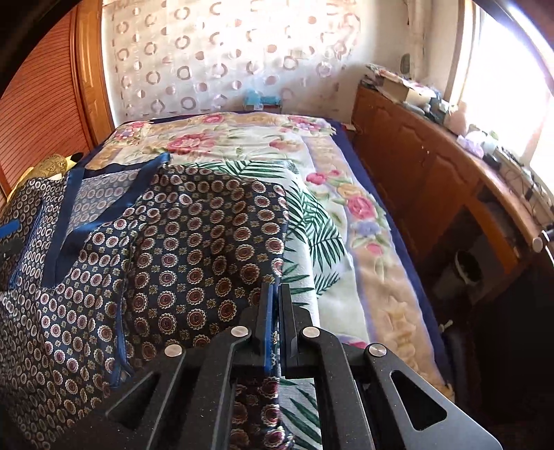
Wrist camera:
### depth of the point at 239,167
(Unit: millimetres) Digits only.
262

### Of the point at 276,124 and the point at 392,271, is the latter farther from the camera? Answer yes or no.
No

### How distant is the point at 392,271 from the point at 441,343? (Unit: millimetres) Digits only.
244

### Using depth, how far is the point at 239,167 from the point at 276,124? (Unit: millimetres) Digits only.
1003

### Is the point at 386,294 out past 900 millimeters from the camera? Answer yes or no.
No

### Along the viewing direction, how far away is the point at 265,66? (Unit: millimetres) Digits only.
1421

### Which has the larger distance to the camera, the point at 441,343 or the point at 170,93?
point at 170,93

